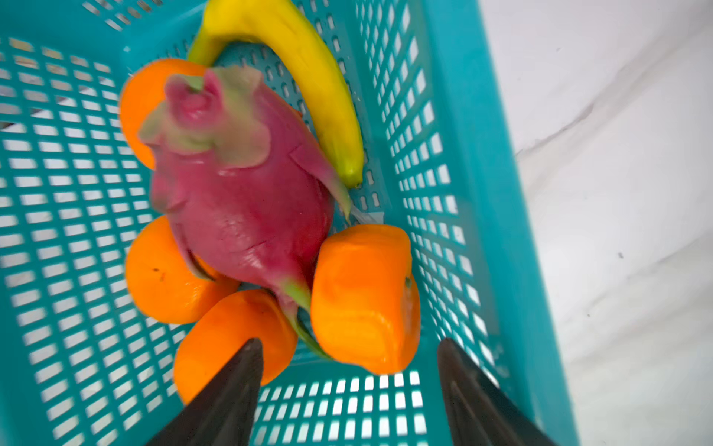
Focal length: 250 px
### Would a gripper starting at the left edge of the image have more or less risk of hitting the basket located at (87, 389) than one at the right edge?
more

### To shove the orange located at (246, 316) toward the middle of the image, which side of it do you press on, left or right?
left

